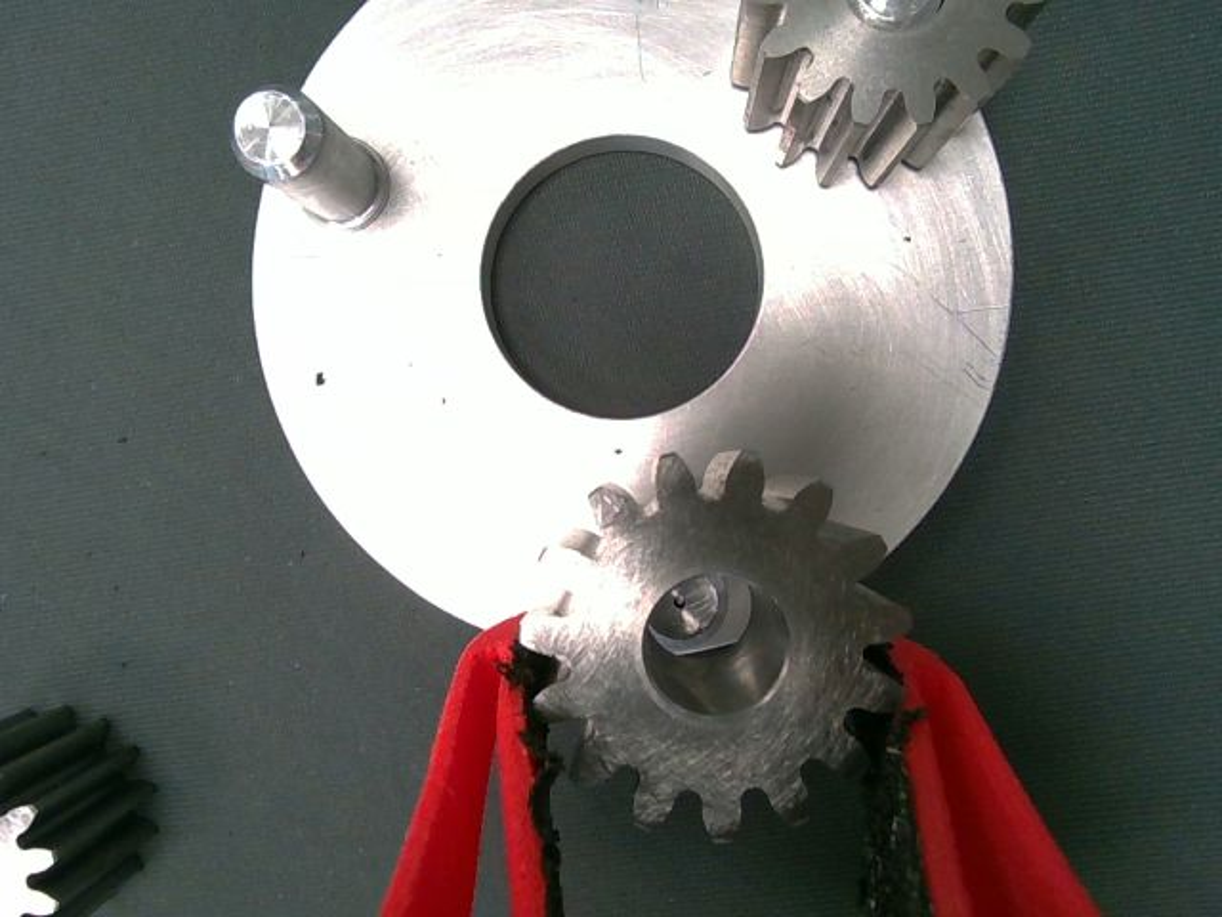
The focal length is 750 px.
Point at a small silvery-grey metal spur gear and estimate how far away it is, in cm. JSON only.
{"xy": [739, 673], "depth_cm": 8.6}
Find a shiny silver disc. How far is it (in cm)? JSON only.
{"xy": [451, 469], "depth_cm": 13.6}
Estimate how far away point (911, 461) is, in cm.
13.2
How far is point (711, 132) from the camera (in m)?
0.13
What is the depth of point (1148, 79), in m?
0.13
